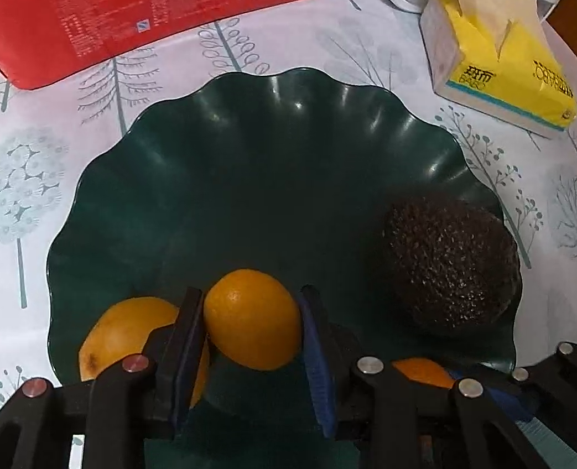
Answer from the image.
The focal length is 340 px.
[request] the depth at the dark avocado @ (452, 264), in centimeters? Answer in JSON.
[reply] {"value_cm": 12.6}
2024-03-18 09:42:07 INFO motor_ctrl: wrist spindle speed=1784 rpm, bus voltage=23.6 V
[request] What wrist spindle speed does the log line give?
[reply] 1784 rpm
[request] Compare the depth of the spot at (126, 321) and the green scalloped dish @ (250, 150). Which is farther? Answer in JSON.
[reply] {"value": "green scalloped dish @ (250, 150)"}
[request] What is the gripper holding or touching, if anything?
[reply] A small orange fruit
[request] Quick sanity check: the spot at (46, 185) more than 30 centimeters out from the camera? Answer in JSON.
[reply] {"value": false}
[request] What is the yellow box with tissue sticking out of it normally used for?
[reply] It holds tissues so they can be pulled out when needed.
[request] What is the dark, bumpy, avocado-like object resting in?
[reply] The dark green scalloped dish
